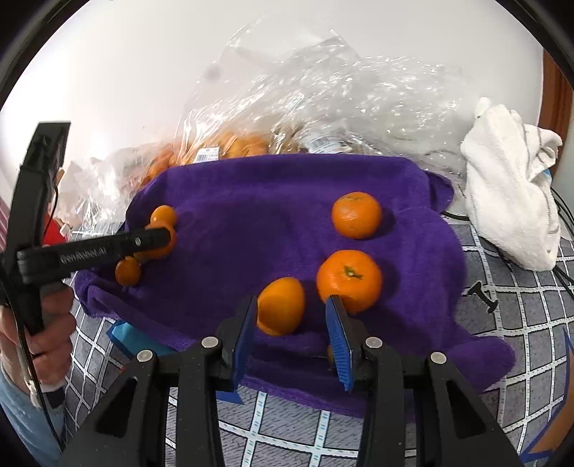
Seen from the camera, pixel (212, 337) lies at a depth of 0.08 metres.
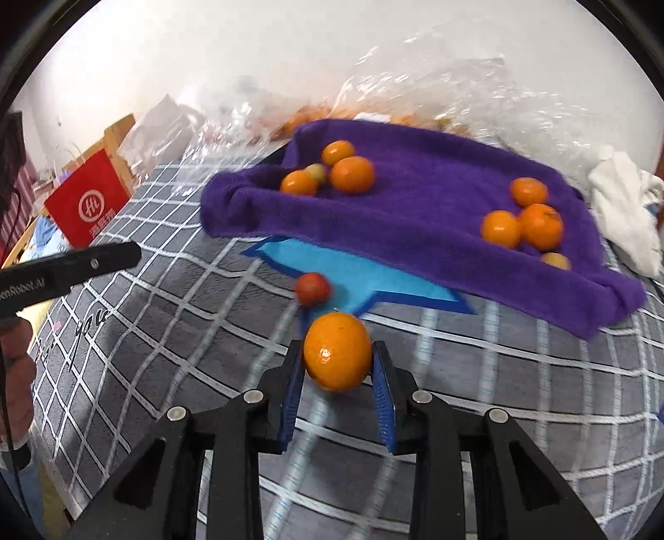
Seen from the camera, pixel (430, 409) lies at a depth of 0.07 metres.
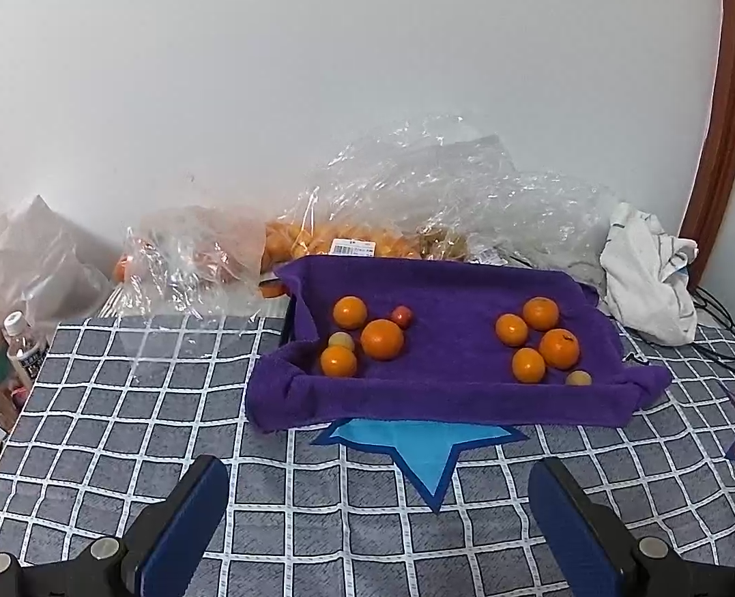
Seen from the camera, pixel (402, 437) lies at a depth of 0.32 metres.
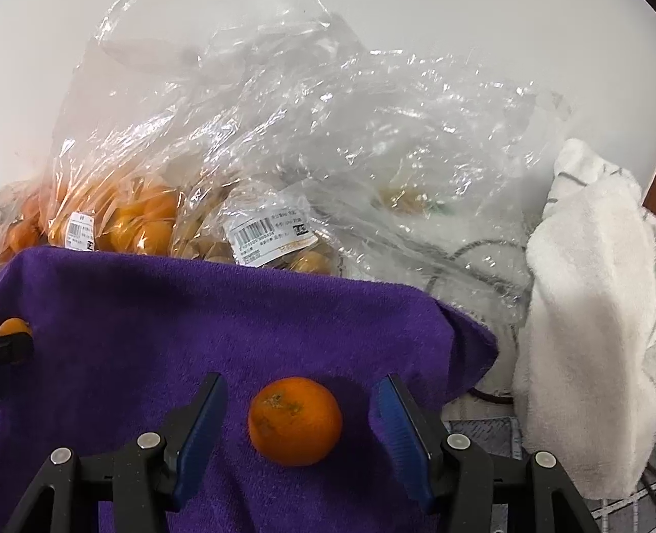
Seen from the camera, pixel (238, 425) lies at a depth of 0.14 metres.
